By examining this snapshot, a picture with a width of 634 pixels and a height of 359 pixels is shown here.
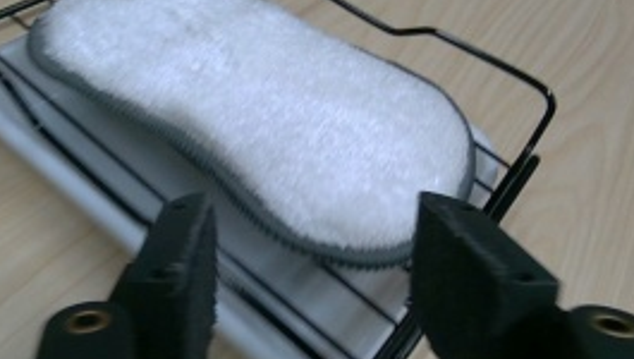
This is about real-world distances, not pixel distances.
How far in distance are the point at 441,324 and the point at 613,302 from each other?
0.168 metres

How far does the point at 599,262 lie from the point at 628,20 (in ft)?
0.730

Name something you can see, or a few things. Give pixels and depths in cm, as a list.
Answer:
- sponge (252, 92): 17.1 cm

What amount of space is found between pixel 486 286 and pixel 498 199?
0.379 ft

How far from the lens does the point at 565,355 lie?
68 millimetres

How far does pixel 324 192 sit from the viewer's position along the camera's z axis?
0.156m

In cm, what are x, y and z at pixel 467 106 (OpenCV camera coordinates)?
(7.7, -3.8, 27.9)

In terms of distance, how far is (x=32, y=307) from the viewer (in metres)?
0.162

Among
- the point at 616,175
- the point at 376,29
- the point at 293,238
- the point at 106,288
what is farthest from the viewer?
the point at 376,29

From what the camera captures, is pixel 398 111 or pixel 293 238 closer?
pixel 293 238

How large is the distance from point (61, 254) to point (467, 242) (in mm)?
148

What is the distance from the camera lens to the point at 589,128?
292 mm

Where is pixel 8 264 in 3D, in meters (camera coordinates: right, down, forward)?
(-0.107, 0.030, 0.169)

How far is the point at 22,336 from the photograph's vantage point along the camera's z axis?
0.511ft

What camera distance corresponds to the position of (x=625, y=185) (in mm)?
269

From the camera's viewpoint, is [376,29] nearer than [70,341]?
No

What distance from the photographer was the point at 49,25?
0.173 meters

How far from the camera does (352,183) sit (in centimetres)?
16.0
